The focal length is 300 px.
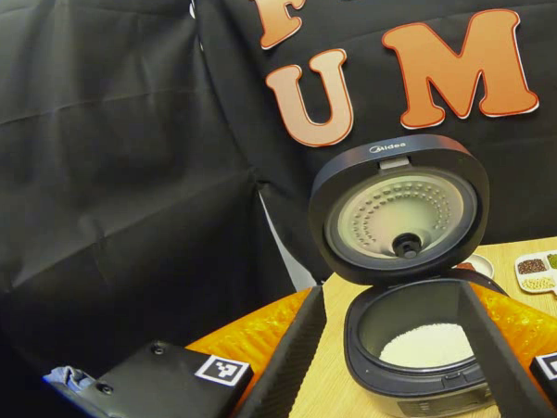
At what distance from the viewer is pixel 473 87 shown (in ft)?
1.635

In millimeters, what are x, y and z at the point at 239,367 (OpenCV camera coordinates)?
(-17, 57, 83)

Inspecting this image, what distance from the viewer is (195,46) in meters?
0.960

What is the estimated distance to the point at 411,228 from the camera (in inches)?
14.41

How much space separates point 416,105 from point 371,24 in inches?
10.98

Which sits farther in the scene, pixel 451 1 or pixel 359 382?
pixel 451 1

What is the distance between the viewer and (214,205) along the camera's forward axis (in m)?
0.977

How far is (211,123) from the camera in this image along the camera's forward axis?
3.307 feet

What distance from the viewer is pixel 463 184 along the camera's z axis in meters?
0.281

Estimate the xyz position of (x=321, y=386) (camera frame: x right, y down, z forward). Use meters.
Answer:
(0.037, 0.341, 0.419)

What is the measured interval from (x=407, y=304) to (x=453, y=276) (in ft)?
0.285

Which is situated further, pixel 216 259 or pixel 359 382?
pixel 216 259

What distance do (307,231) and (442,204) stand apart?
857 mm

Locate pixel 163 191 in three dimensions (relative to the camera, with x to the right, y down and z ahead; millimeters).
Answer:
(-345, -44, 835)

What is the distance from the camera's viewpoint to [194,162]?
93.2cm

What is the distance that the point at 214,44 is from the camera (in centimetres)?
95.4

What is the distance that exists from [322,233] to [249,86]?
31.62 inches

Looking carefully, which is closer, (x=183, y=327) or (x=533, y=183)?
(x=533, y=183)

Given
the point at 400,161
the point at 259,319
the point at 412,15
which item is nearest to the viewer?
the point at 259,319

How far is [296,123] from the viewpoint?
88.4 centimetres

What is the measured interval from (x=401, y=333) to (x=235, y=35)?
112.8 cm

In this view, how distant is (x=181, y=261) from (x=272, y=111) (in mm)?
626

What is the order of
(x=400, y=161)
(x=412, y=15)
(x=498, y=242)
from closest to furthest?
(x=400, y=161), (x=412, y=15), (x=498, y=242)
